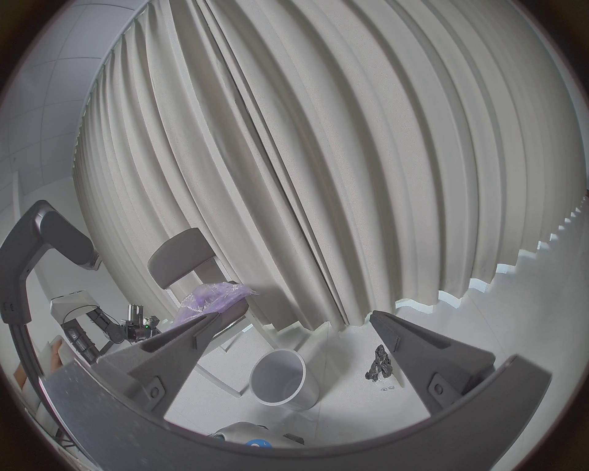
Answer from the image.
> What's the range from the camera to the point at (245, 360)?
The camera is 78.6 cm from the point at (245, 360).
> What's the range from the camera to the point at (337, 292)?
The camera is 68.1 cm from the point at (337, 292).
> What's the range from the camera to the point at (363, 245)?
The camera is 57.5 cm from the point at (363, 245).
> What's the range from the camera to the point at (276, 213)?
The camera is 61.7 cm from the point at (276, 213).
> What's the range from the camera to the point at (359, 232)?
The camera is 55.8 cm from the point at (359, 232).
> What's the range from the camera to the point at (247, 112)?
The camera is 43.5 cm from the point at (247, 112).
